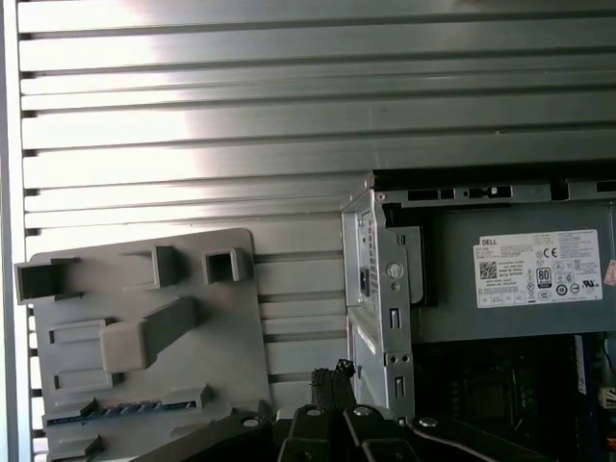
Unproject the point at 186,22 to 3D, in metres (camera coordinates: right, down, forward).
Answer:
(-0.123, -0.218, 0.386)

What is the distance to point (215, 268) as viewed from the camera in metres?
0.355

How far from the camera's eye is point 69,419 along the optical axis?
1.122 feet

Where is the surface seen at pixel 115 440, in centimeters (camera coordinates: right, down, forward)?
(-18.6, 19.8, 36.6)

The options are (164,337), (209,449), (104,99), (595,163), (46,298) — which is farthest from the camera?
(104,99)

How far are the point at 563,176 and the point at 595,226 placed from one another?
0.041m

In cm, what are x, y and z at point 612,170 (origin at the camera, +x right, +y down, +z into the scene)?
(17.8, -3.8, 21.9)

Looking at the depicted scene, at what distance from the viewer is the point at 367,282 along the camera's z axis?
0.329 metres

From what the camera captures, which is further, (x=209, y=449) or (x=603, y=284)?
(x=603, y=284)

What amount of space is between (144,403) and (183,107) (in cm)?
29.2

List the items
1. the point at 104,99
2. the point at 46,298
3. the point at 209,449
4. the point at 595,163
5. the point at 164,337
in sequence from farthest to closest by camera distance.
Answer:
the point at 104,99 → the point at 46,298 → the point at 164,337 → the point at 595,163 → the point at 209,449

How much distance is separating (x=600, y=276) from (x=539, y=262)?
3.8 centimetres

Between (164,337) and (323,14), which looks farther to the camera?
(323,14)

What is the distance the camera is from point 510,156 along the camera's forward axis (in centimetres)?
38.7

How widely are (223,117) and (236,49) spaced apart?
72 millimetres

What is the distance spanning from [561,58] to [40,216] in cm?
55.7

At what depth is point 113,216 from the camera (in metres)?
0.380

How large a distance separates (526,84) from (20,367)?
58.6 centimetres

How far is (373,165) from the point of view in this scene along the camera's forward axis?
0.386 meters

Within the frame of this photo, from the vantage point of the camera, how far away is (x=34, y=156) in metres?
0.383

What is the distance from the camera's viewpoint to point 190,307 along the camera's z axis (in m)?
0.362

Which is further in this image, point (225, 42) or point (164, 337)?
point (225, 42)

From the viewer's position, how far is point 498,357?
0.365 m
